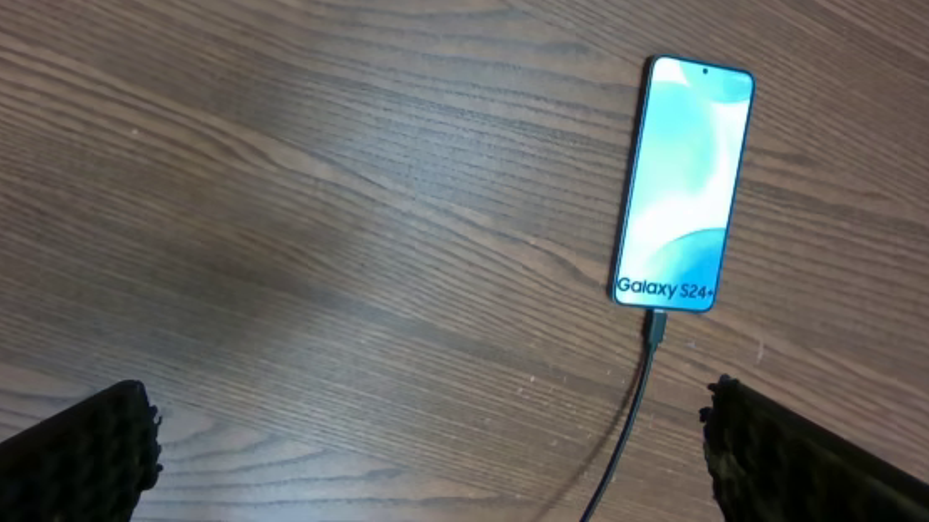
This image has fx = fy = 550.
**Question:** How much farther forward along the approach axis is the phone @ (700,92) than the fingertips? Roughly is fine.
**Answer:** The phone lies ahead of the gripper tips, along the gripper axis, by 27 cm.

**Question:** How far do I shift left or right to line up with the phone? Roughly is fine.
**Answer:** The lateral offset of the phone from the gripper fingertips is 18 cm right.

